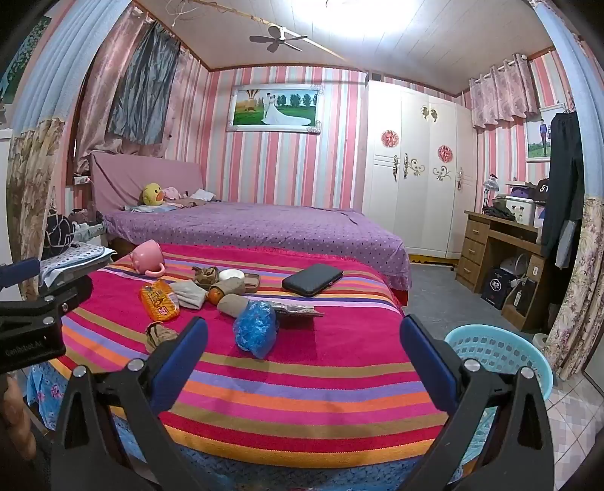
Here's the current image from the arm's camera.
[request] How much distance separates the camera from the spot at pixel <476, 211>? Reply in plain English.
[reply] About 2.4 m.
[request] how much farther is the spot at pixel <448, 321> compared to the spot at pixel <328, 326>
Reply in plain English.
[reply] 0.9 m.
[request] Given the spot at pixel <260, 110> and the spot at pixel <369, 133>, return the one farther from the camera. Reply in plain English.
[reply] The spot at pixel <260, 110> is more distant.
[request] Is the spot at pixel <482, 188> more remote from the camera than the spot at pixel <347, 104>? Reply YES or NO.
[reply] NO.
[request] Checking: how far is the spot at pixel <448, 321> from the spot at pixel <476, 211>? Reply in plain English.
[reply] Looks like 2.0 m.
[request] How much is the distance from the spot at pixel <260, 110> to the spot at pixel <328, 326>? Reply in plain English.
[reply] Just about 3.3 m.
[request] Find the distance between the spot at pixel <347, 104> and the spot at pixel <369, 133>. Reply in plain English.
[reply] I get 0.9 m.
